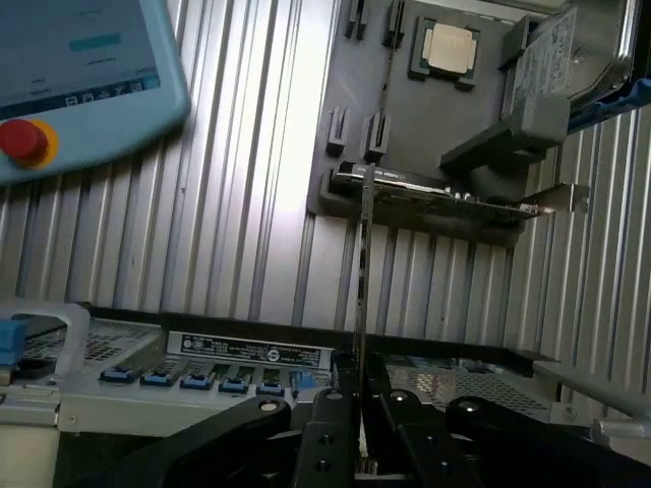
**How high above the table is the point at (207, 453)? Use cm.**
roughly 27.5cm

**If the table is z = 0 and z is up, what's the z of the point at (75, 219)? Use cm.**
roughly 0.0cm

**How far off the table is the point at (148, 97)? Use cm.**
roughly 3.8cm

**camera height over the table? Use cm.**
roughly 36.3cm

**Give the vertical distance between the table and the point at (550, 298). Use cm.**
roughly 0.0cm

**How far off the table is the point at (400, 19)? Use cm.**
roughly 2.1cm

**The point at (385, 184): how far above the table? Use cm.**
roughly 7.6cm

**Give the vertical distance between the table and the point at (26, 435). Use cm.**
roughly 15.7cm

